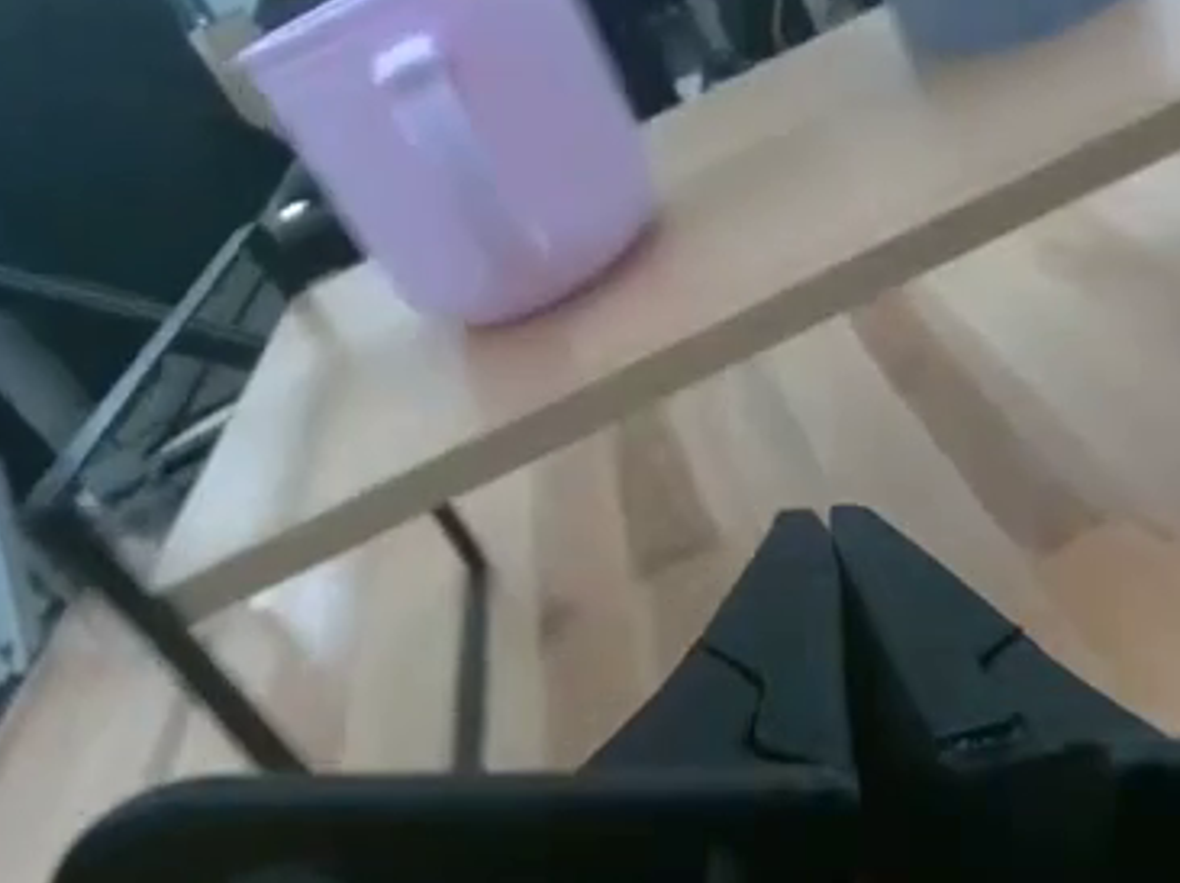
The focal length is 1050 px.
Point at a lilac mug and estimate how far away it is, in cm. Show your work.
Position in the image: (481, 120)
Edge pixels: (336, 208), (609, 62)
Span in pixels = sqrt((609 - 336)^2 + (208 - 62)^2) = 310 px
True span: about 8.0 cm
Depth = focal length * true span / span in pixels = 1050 * 8.0 / 310 = 27.1 cm
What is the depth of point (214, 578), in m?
0.243
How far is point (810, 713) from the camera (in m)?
0.064
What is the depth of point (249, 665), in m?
0.493
